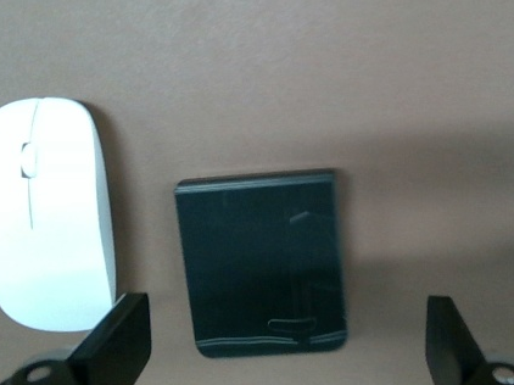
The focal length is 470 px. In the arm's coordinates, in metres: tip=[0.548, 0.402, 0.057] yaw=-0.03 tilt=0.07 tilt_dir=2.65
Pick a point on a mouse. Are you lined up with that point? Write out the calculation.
Mouse: pixel (40, 194)
Spot straight below the gripper: (305, 259)
Gap right in the image ≈ -0.110 m
Gap up in the image ≈ 0.034 m
Image right, in the arm's axes = (cos(yaw), sin(yaw)) = (cos(-0.03), sin(-0.03)) = (1.000, -0.030)
Image up, in the arm's axes = (-sin(yaw), cos(yaw)) = (0.030, 1.000)
Move = gap right × image right + gap up × image up = -0.110 × (1.000, -0.030) + 0.034 × (0.030, 1.000) = (-0.109, 0.037) m
Target = tip + move = (0.548, 0.402) + (-0.109, 0.037) = (0.439, 0.439) m
Length of the move = √((-0.109)² + 0.037²) = 0.115 m
Lined up (within 0.02 m)? 0.115 ≥ 0.02, so no
